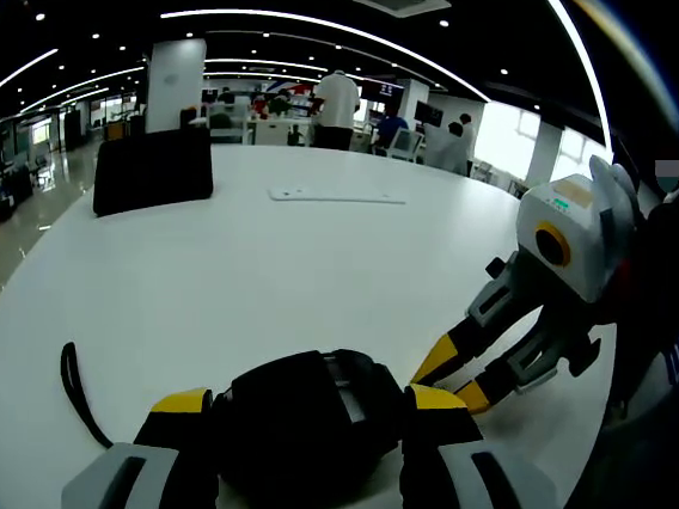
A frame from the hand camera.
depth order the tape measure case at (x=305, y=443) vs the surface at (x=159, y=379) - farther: the surface at (x=159, y=379)
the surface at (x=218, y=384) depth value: 0.143 metres
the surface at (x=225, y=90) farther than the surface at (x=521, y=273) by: 4.592 metres
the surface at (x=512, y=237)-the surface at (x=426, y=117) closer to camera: the surface at (x=512, y=237)
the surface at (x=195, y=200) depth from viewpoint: 0.377 metres
